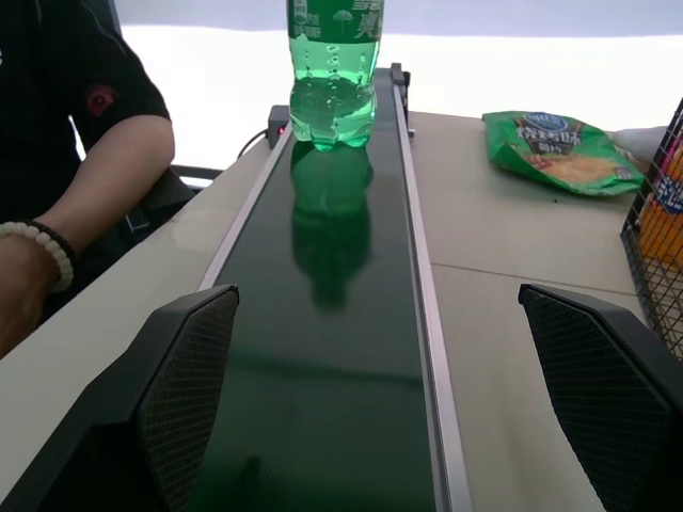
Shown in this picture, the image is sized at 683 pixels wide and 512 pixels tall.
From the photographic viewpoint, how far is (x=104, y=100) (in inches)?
21.69

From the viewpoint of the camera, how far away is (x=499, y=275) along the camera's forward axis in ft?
0.982

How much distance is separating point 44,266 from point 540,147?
49.8 centimetres

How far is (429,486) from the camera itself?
0.108 m

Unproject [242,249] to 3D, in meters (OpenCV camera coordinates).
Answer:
(-0.045, -0.004, 0.194)

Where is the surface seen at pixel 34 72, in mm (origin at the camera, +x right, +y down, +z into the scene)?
(-395, -240, 541)

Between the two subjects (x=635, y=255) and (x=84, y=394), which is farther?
(x=635, y=255)

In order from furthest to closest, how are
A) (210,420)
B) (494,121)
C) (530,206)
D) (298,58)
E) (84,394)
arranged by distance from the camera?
(494,121) → (530,206) → (298,58) → (210,420) → (84,394)

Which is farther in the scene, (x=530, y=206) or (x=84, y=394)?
(x=530, y=206)

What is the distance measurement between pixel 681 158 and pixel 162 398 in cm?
35.2

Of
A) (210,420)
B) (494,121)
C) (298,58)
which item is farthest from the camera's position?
(494,121)

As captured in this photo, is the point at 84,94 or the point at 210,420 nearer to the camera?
the point at 210,420

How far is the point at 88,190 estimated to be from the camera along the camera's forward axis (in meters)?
0.459

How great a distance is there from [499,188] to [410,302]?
0.288 m

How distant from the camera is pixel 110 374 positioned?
63 millimetres

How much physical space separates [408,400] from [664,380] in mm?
79

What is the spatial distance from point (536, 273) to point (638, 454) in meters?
0.258

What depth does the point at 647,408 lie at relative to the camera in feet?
0.200

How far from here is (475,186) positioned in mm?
415

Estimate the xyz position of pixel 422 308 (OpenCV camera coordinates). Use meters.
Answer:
(0.032, 0.020, 0.164)

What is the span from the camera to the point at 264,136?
1.701 feet

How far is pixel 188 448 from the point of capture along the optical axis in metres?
0.070
